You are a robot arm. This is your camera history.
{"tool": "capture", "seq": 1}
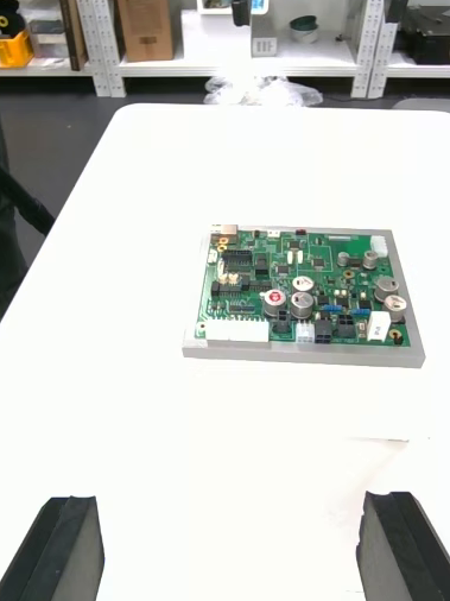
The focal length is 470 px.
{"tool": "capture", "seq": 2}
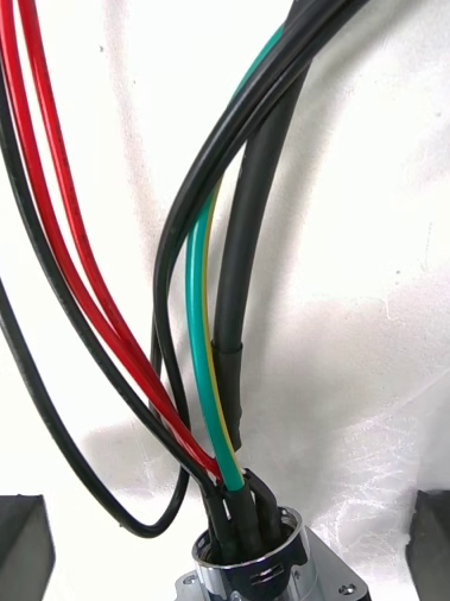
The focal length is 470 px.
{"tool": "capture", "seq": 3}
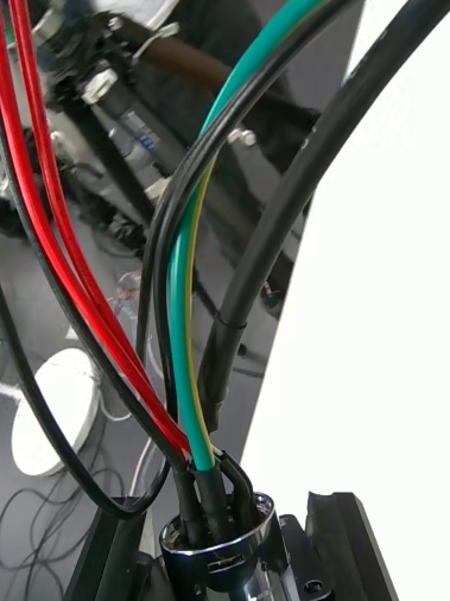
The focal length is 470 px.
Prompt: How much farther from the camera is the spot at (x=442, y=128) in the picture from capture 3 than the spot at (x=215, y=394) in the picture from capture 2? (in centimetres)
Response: 44 centimeters.

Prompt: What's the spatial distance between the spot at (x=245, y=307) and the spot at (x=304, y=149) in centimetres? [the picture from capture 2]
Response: Approximately 3 centimeters.

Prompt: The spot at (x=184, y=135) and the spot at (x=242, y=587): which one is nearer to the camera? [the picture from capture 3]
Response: The spot at (x=242, y=587).

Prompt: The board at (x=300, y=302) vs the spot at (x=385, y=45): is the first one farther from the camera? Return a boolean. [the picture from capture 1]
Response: False

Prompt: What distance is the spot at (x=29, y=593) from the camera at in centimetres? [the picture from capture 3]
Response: Approximately 182 centimeters.

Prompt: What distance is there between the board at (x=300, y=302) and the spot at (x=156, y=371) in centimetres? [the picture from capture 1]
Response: Approximately 22 centimeters.

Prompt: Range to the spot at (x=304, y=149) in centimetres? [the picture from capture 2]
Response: Approximately 7 centimeters.

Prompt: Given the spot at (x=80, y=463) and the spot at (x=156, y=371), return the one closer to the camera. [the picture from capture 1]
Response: The spot at (x=80, y=463).

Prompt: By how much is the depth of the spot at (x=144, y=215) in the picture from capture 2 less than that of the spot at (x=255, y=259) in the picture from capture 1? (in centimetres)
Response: 37 centimeters.

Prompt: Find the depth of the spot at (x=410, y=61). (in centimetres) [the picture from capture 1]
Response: Approximately 264 centimeters.

